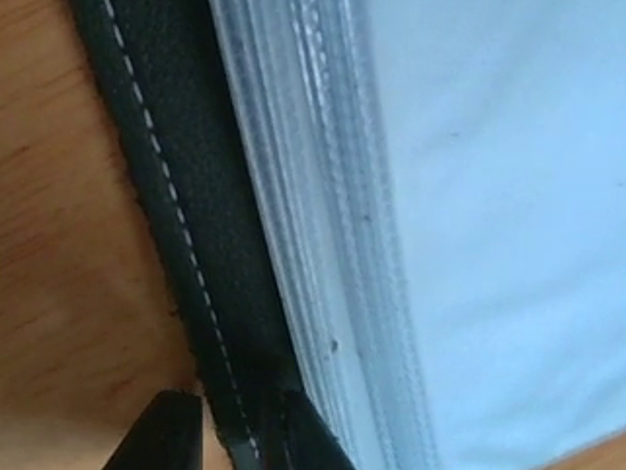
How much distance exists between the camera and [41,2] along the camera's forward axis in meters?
0.07

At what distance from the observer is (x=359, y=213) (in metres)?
0.08

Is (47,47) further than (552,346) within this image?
No

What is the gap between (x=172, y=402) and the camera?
88 mm

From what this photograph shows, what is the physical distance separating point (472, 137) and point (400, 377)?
0.03m

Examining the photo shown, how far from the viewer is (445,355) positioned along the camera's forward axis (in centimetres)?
9.4

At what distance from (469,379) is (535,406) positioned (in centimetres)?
1.5

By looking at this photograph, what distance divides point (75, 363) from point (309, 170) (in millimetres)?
38

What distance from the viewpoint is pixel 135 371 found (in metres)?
0.09

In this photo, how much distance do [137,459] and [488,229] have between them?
44 millimetres

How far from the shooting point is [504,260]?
90mm

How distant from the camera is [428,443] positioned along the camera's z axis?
0.10 m

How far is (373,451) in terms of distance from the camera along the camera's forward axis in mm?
101

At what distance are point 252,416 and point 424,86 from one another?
0.163 feet

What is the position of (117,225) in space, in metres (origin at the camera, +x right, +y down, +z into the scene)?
(-0.021, -0.001, 0.081)

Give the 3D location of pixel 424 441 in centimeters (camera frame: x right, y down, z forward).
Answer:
(1.4, 2.6, 10.0)

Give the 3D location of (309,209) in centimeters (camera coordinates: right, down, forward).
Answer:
(-0.1, -0.3, 7.6)

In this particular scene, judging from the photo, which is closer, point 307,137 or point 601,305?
point 307,137

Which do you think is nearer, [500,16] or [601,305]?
[500,16]

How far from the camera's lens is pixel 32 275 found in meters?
0.08

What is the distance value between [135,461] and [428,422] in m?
0.04
